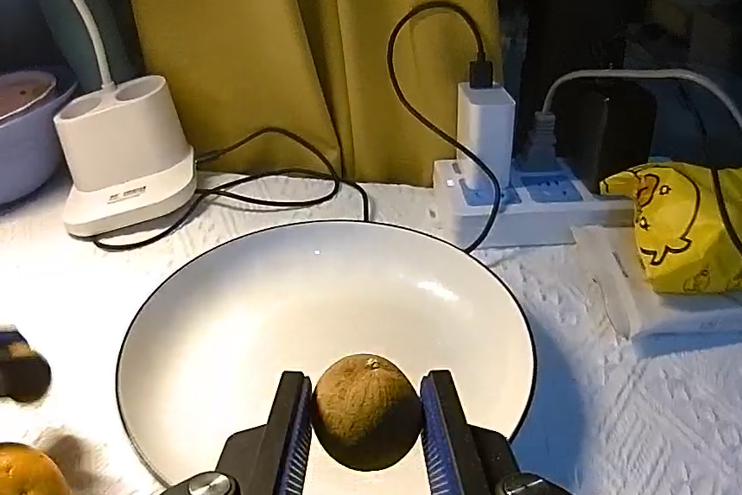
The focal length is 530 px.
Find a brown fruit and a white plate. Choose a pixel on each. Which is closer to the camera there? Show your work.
Brown fruit: pixel (369, 415), depth ~ 10.5 cm
White plate: pixel (296, 295), depth ~ 27.6 cm
Depths: 10.5 < 27.6
Closer to the camera: brown fruit
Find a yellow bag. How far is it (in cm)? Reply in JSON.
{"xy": [685, 248], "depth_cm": 23.3}
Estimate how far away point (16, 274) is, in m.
0.303
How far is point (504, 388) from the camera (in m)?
0.206
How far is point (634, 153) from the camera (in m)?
0.294
